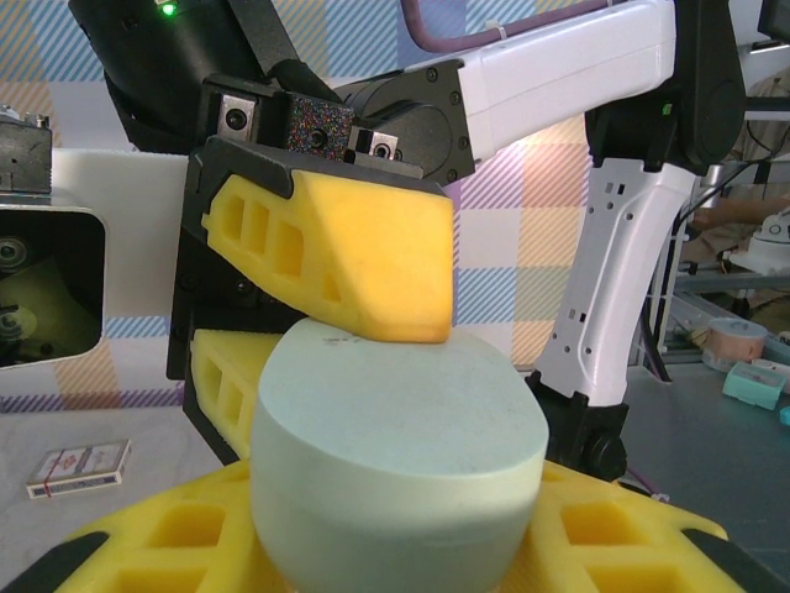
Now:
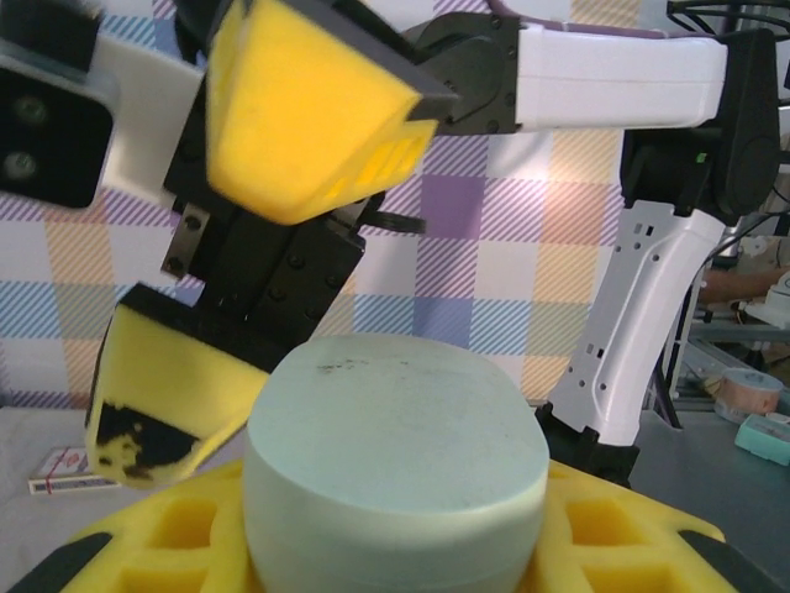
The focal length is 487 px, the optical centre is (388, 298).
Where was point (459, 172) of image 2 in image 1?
hidden
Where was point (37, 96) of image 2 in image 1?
moved
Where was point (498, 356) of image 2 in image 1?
[487, 325]
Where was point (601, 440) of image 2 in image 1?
[591, 403]
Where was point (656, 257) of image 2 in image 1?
[629, 216]
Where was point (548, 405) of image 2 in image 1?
[536, 373]
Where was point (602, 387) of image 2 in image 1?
[588, 351]
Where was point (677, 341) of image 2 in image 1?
[662, 296]
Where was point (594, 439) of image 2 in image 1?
[584, 403]
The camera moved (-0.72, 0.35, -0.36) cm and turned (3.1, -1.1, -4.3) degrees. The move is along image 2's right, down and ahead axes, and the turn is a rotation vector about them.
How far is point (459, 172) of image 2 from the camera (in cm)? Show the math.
Match in image 1: hidden, so can't triangulate
Depth by eye ≈ 67.5 cm
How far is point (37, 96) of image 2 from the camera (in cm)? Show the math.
Match in image 1: it moved, so can't triangulate
Depth by eye ≈ 13.4 cm
